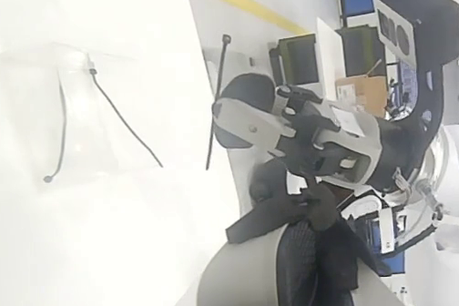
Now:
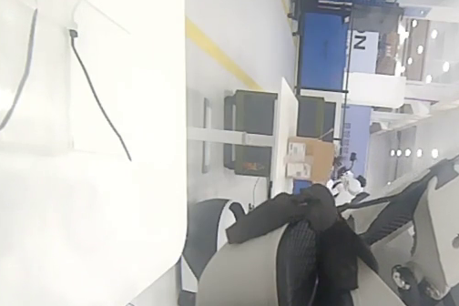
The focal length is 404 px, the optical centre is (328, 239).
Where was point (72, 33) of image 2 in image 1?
[92, 71]
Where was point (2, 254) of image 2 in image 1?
[86, 264]
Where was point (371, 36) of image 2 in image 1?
out of view
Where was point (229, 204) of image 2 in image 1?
hidden
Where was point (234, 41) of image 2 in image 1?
out of view
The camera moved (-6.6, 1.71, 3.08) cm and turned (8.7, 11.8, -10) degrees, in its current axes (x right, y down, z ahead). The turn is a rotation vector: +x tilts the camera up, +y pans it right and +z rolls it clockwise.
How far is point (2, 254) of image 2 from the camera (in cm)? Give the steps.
Match in image 1: (86, 264)
Lens distortion: small
Without the rotation = (86, 264) rotated by (-8.7, -11.8, 10) degrees = (-56, 277)
Disparity in x = -56 - 2 = -58 px
Pixels from centre = -56 - 328 = -384 px
Depth = (focal length * move right - pixels from centre * move ahead) / disparity = (404 * (-6.6) - (-384) * 3.08) / (-58) = (-2666.4 - (-1182.72)) / (-58) = -1483.68 / (-58) = 25.6 cm
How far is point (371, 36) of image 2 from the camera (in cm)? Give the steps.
Match in image 1: out of view, so can't triangulate
Depth by eye ~ 589.5 cm
